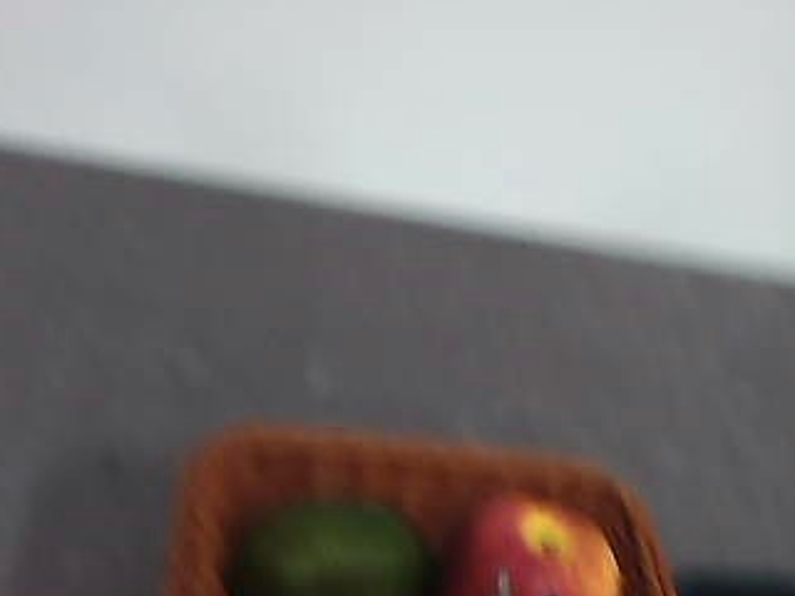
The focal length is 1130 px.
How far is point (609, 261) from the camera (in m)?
0.808
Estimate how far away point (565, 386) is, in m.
0.668
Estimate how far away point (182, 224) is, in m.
0.692
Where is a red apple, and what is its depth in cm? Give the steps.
Location: (527, 540)
Edges: (452, 564), (620, 580)
Size in pixels = √((620 - 452)² + (580 - 564)²) = 169 px
Physical size ≈ 6.6 cm
Distance = focal length × physical size / size in pixels = 1130 × 6.6 / 169 = 44.1 cm
